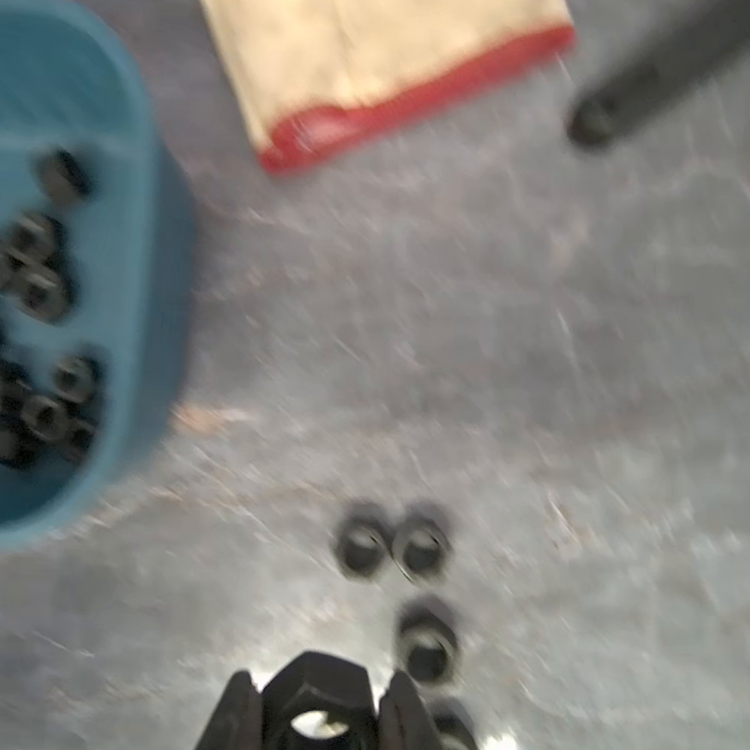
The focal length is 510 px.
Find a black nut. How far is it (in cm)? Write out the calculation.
Location: (321, 742)
Edges: (265, 732), (375, 728)
Span in the image = sqrt((375 - 265)^2 + (732 - 728)^2) = 110 px
Actual span: about 1.8 cm
Distance from the camera = focal length * actual span / span in the image = 510 * 1.8 / 110 = 8.3 cm
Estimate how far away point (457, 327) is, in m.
0.201
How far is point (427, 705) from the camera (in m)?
0.202
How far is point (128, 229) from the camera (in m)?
0.216
